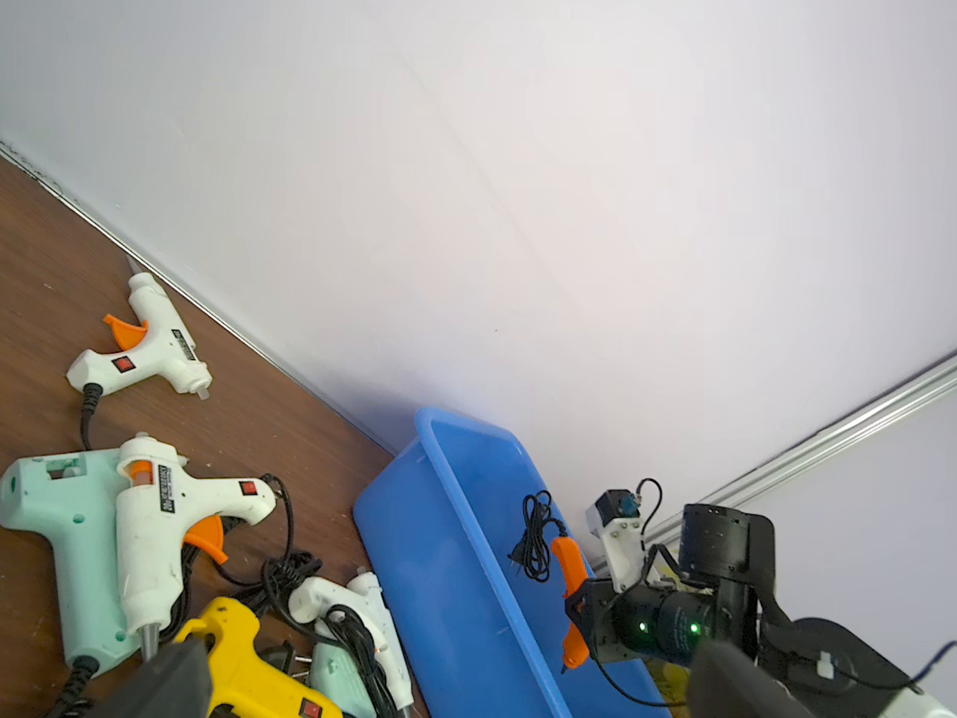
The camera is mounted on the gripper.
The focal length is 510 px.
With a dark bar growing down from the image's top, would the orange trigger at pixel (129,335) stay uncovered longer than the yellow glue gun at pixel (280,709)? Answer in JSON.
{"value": "no"}
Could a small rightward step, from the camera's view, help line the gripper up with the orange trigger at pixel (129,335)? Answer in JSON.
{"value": "no"}
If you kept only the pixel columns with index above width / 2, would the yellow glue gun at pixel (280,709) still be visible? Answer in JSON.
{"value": "no"}
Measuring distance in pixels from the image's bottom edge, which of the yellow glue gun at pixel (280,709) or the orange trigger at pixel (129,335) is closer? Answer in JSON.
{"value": "the yellow glue gun"}
